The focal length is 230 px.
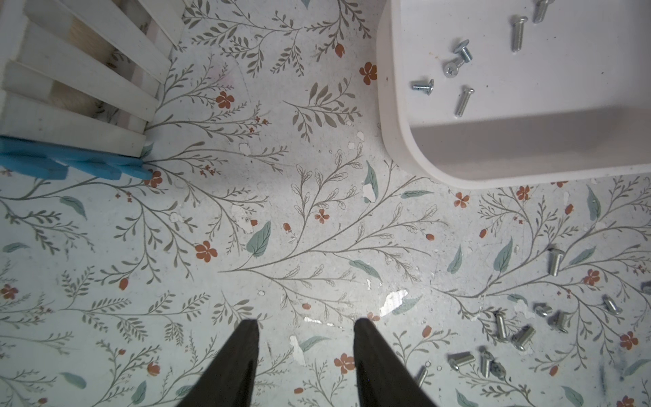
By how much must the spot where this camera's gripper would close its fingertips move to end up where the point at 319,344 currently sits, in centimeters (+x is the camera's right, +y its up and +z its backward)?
(0.7, -7.5, -12.1)

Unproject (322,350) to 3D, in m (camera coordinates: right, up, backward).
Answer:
(0.010, -0.131, -0.217)

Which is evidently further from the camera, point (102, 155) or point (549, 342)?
point (549, 342)

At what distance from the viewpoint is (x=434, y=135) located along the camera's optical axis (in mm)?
199

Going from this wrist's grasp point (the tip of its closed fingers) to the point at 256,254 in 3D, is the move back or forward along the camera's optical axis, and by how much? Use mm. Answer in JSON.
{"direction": "forward", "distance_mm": 115}

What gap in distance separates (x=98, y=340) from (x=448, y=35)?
40.3 centimetres

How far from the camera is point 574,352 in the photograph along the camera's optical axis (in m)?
0.219

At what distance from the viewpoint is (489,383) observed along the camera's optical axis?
22.1 cm

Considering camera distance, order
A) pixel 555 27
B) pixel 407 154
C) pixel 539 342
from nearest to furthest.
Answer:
pixel 407 154 < pixel 555 27 < pixel 539 342

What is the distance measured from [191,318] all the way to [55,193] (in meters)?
0.159

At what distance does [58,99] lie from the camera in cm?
13.9

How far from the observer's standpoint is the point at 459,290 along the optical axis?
8.44 inches

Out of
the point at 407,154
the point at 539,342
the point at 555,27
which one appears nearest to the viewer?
the point at 407,154

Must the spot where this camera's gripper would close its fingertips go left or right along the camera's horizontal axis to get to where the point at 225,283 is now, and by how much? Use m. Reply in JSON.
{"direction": "left", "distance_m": 0.080}

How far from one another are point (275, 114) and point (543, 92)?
0.762ft

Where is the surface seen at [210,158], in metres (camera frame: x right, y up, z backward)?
(-0.090, 0.037, -0.203)

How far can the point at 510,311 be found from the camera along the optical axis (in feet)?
0.710

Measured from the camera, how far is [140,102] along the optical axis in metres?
0.178

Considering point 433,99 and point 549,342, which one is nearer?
point 433,99

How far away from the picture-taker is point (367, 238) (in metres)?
0.211

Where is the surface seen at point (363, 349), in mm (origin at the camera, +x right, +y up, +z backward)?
(18, -48, -80)

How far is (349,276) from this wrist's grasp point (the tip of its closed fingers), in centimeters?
12.3

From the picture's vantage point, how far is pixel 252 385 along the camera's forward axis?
8.7cm

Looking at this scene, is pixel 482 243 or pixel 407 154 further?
pixel 482 243

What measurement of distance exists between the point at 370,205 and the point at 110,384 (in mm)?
291

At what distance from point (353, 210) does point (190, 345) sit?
0.192m

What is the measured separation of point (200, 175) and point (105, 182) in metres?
0.083
